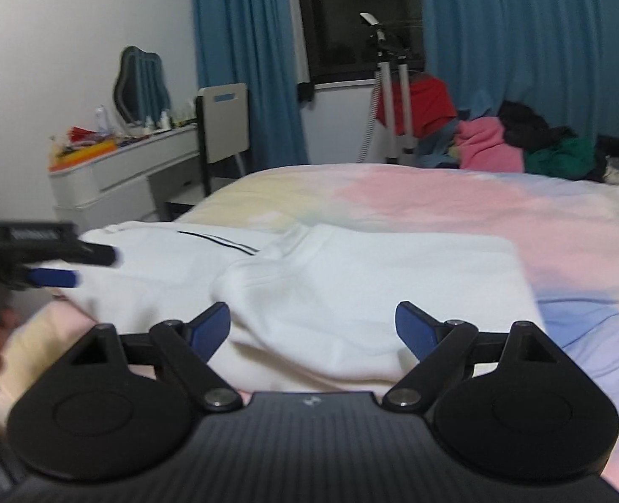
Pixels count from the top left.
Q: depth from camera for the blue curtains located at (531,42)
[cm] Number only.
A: 107.0
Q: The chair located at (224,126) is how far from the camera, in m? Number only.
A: 1.463
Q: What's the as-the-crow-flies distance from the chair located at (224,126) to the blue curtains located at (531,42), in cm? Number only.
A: 174.2
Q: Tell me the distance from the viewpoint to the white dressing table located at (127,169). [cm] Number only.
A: 123.4
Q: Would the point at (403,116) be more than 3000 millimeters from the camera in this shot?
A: No.
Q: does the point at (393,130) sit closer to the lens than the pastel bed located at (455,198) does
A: No.
